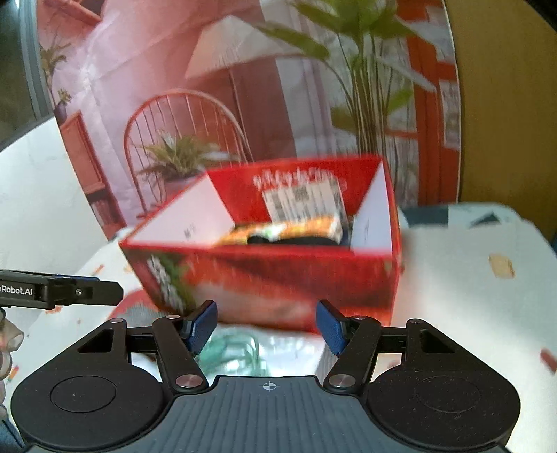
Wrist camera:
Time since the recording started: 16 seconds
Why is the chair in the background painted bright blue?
The chair in the background isn't blue; it's a reddish color.
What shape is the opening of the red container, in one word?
Rectangular
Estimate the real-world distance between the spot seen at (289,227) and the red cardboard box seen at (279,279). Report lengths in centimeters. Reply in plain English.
The distance of the spot seen at (289,227) from the red cardboard box seen at (279,279) is about 16.7 centimeters.
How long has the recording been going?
The recording has been going for 16 seconds.
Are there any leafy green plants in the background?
Yes, there are leafy green plants in the background.
